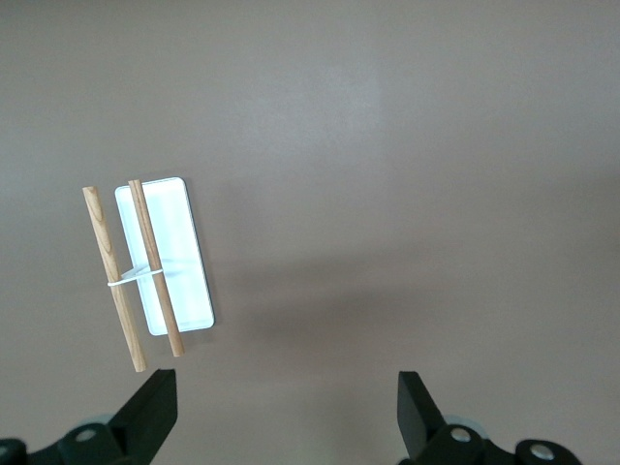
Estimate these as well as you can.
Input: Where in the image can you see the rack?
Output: (151, 272)
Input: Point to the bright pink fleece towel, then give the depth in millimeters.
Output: Not in frame.
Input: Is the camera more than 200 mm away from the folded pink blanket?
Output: Folded pink blanket not visible.
